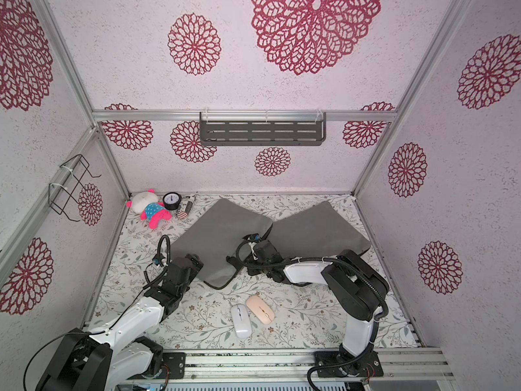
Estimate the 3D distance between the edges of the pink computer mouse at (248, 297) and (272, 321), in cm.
11.7
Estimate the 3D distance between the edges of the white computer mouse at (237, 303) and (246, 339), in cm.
11.7
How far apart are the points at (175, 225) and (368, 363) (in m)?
0.878
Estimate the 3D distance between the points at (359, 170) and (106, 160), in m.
1.184
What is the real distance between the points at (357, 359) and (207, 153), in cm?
92.1
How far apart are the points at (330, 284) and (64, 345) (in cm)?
53.1
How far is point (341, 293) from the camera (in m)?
0.520
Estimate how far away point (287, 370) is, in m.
0.753
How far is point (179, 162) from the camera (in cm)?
113.5
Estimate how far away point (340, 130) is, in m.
1.028
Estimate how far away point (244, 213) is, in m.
1.137
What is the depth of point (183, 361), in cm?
76.3
